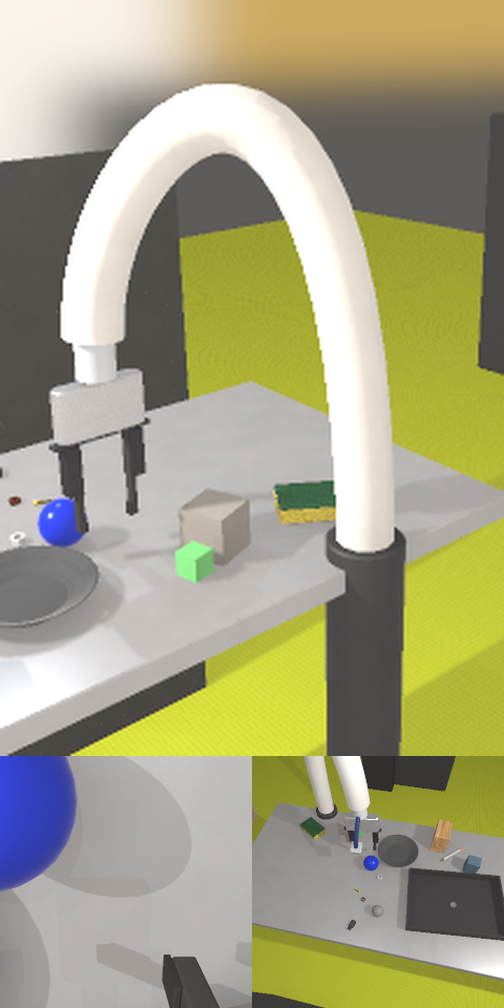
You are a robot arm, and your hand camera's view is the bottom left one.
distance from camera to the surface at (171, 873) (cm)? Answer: 12.9 cm
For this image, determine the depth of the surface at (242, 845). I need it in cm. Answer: 12.5 cm
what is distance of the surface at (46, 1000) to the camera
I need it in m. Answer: 0.155 m
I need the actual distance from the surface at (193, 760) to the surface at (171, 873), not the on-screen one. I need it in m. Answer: 0.045 m
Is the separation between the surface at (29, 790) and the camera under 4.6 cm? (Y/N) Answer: N
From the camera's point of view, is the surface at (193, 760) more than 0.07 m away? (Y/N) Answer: Y
